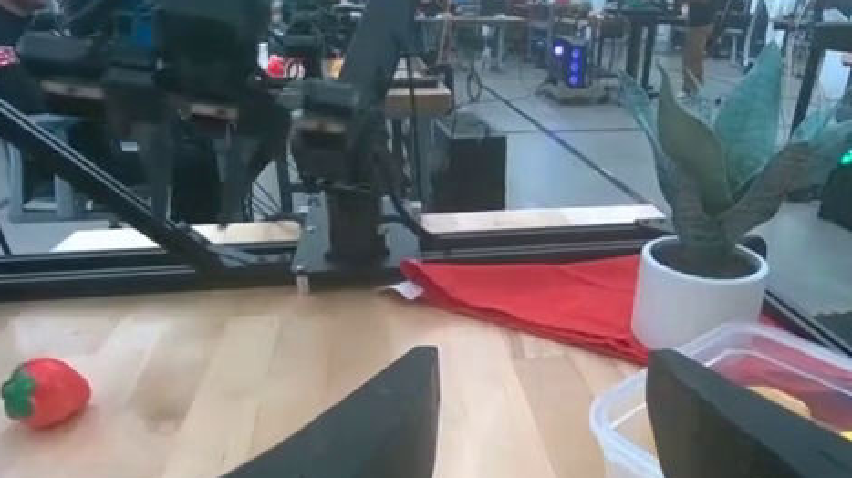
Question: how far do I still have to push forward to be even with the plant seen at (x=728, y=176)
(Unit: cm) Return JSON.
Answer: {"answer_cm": 32.6}

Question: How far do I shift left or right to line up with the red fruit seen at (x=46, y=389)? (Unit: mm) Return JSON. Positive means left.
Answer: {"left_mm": 294}

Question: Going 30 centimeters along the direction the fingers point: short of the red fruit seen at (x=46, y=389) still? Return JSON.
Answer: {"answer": false}

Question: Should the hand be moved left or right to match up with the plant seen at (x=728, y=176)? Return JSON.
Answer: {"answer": "right"}

